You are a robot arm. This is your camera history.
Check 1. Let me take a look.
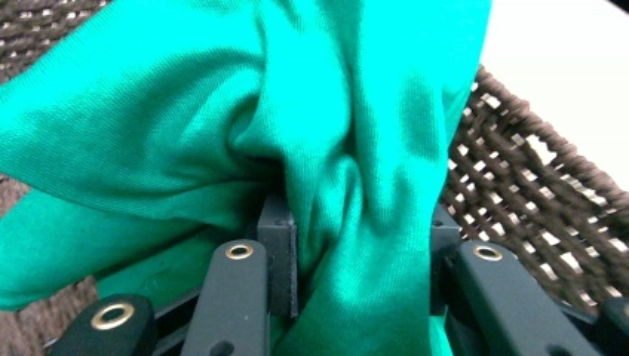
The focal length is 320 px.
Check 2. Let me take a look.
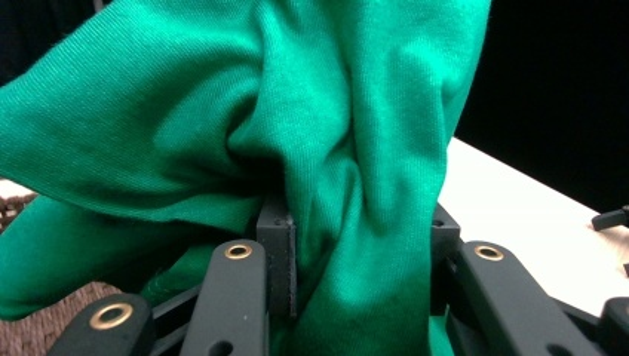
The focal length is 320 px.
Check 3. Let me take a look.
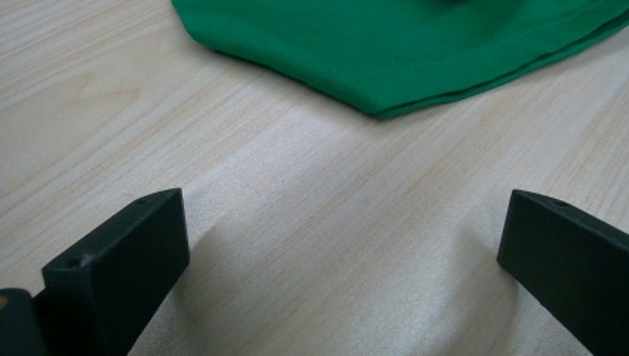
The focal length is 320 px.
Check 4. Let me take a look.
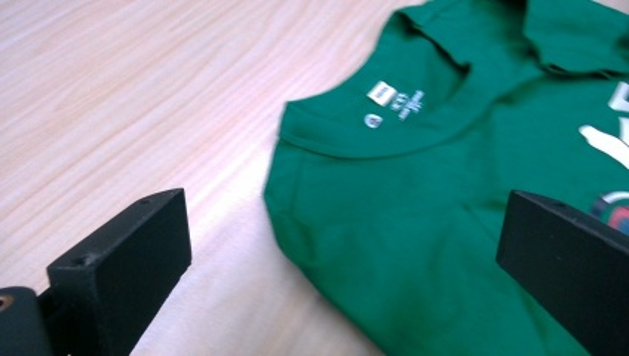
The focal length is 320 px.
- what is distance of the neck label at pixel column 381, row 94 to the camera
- 20.3 cm
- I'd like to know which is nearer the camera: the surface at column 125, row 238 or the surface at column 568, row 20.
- The surface at column 125, row 238
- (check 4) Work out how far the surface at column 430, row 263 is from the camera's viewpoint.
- 14.8 cm
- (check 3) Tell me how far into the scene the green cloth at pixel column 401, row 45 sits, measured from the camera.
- 13.3 cm
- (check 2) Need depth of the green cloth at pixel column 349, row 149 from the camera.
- 7.6 cm
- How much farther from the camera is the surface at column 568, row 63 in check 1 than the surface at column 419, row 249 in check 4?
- 22.7 cm
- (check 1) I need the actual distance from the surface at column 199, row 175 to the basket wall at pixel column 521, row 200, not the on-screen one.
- 13.6 cm
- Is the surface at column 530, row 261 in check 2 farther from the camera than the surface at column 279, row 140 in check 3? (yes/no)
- Yes
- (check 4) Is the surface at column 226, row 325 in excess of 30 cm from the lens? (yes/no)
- No
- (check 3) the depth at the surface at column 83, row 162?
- 11.0 cm
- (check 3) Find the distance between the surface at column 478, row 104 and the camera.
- 12.2 cm
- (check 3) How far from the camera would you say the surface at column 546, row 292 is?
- 7.2 cm
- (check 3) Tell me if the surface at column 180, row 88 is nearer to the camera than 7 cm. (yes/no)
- No
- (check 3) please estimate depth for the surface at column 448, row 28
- 13.8 cm
